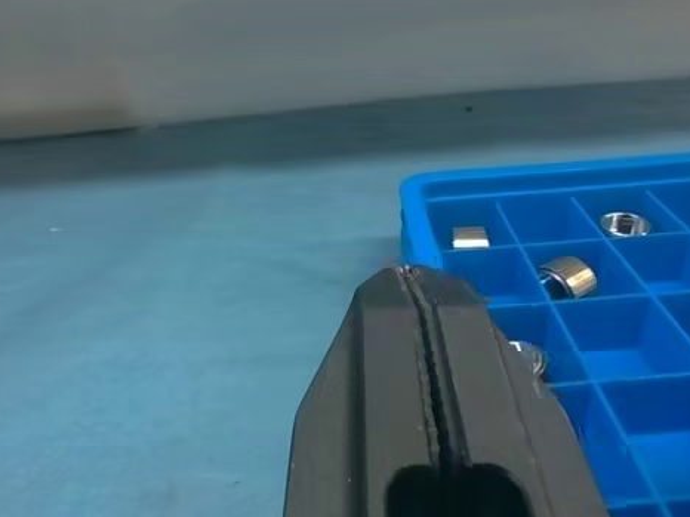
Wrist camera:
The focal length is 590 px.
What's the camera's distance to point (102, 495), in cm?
Roughly 26.2 centimeters
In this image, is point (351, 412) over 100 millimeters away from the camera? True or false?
False
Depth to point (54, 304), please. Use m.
Roughly 0.396 meters
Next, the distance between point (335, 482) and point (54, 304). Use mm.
Roughly 388 millimeters
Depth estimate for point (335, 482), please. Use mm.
Roughly 63 millimeters
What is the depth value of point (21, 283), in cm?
Roughly 42.2 centimeters
